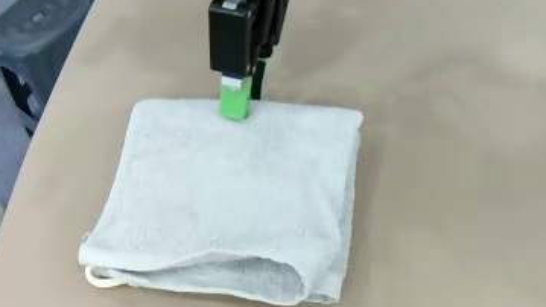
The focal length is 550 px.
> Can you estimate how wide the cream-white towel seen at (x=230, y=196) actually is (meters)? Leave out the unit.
0.195
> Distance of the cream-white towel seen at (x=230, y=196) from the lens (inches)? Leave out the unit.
16.9
